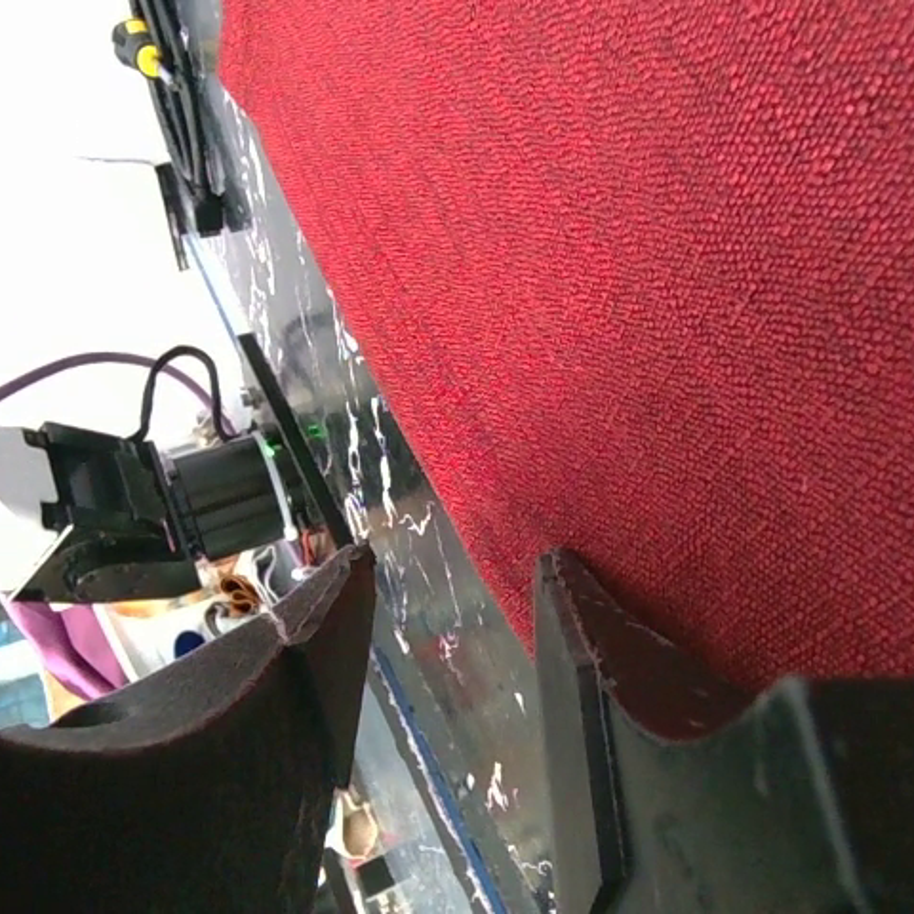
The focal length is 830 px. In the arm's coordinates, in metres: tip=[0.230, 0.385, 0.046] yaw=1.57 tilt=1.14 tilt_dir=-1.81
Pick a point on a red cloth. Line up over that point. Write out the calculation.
Red cloth: at (812, 277)
Where the gripper would land: (540, 531)
Offset right in the picture: about 0.045 m
Offset up in the picture: about 0.071 m
Picture right, in the arm's axes = (cos(yaw), sin(yaw)) = (cos(1.57), sin(1.57)) = (0.001, 1.000)
Picture up, in the arm's axes = (-sin(yaw), cos(yaw)) = (-1.000, 0.001)
Move = offset right * picture right + offset up * picture up = 0.045 * (0.001, 1.000) + 0.071 * (-1.000, 0.001) = (-0.071, 0.045) m
Goal = tip + move = (0.230, 0.385) + (-0.071, 0.045) = (0.159, 0.430) m
Distance to move = sqrt((-0.071)^2 + 0.045^2) = 0.084 m
Lined up already (within 0.02 m)? 0.084 >= 0.02, so no
